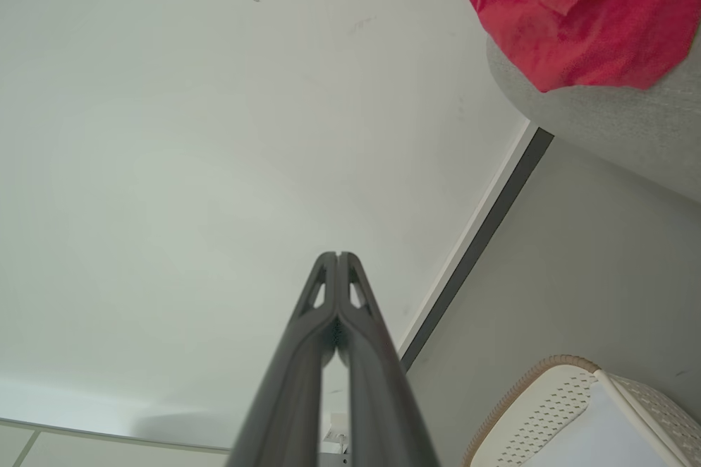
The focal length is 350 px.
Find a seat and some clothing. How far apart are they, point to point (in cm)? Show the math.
Seat: at (680, 142), depth ≈ 18.7 cm
Clothing: at (587, 16), depth ≈ 17.5 cm
Offset across the image ≈ 8.9 cm
Depth offset = 18.7 - 17.5 = 1.2 cm
Total distance = √(offset across the image² + depth offset²) = √(8.9² + 1.2²) = 9.0 cm
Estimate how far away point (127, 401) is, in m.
0.96
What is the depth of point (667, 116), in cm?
18.5
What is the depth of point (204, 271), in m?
0.76
